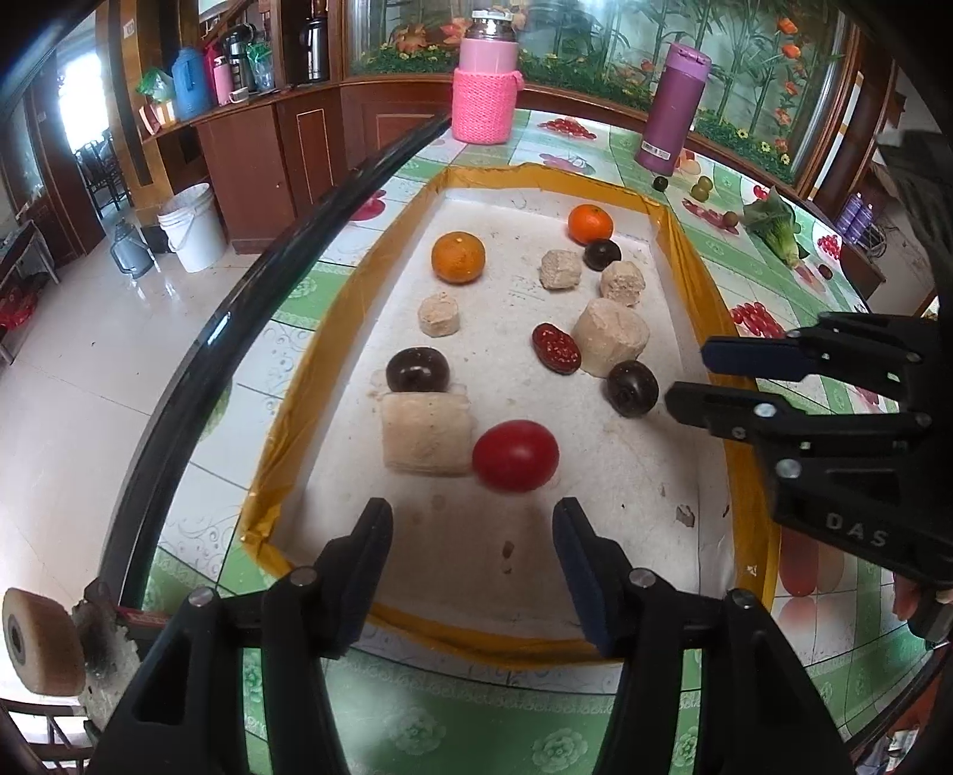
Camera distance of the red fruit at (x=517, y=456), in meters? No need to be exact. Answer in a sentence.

The z-distance from the camera to the red fruit at (x=517, y=456) is 0.13 meters.

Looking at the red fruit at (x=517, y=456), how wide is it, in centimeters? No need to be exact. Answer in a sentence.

Edge to edge, the red fruit at (x=517, y=456) spans 3 centimeters.

